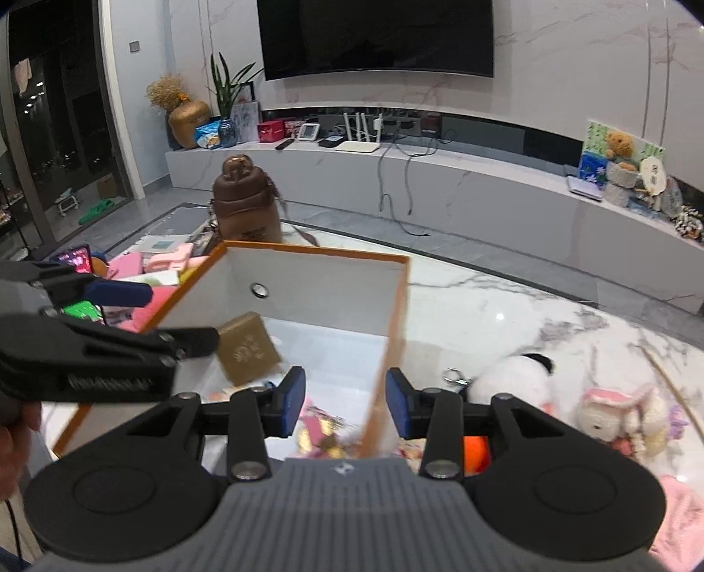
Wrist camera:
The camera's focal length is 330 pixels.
How far is the point at (156,251) located from the point at (240,31), in cm?
175.9 centimetres
Say which is more distant from the camera: the point at (240,31) or the point at (440,384).
the point at (240,31)
Find the depth of the point at (262,177). I need it in cm.
49.1 centimetres
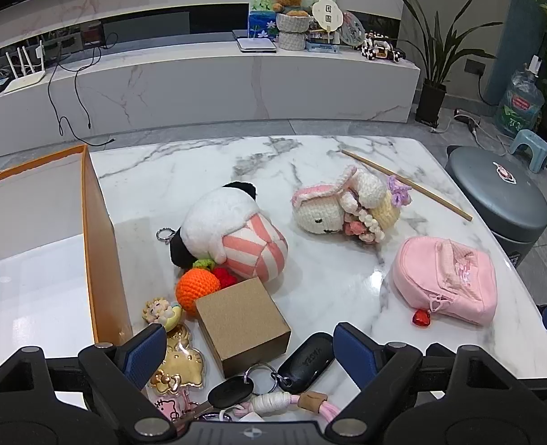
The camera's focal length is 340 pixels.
How far is the point at (87,85) located from the point at (440,43), in cm?
161.8 centimetres
Say which is more distant from the camera: the point at (440,43) or the point at (273,146).
the point at (440,43)
Find the depth of the point at (72,175). I need it in cm.
30.3 centimetres
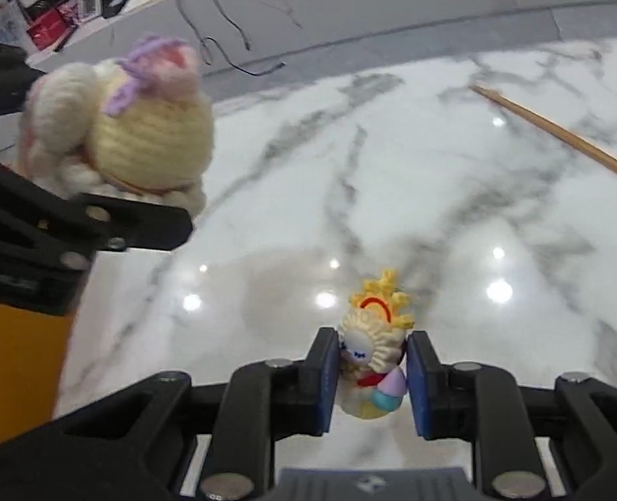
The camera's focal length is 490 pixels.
How far is the point at (422,192) located from the point at (458,459), in cm?
17.2 centimetres
Say which is more distant from the camera: the point at (71,56) or the point at (422,192).
the point at (71,56)
Find the depth of the point at (50,210). I need it in cm.
13.9 centimetres
